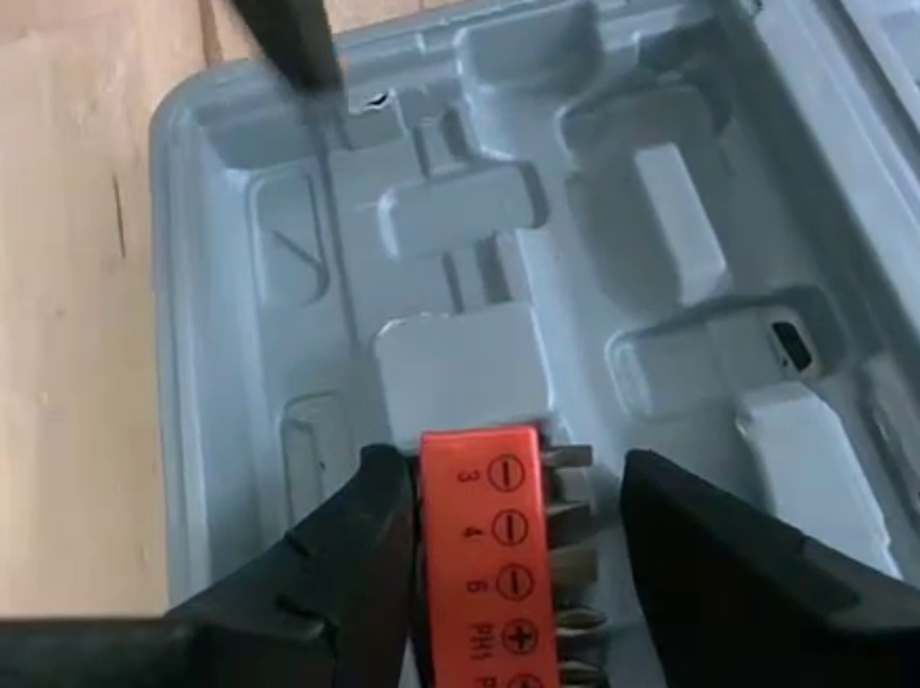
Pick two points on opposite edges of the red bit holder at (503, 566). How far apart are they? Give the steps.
Physical size ≈ 1.8 cm
Opposite edges: (426, 589), (551, 582)
Size in the image = √((551 − 426)² + (589 − 582)²) = 125 px
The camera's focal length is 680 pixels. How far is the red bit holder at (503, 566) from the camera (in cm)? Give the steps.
Depth = focal length × physical size ÷ size in the image = 680 × 1.8 ÷ 125 = 9.8 cm
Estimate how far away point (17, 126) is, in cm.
17.1
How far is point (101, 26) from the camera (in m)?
0.181
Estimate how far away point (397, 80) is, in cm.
13.9
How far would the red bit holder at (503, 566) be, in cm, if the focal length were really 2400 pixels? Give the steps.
Depth = focal length × physical size ÷ size in the image = 2400 × 1.8 ÷ 125 = 34.6 cm
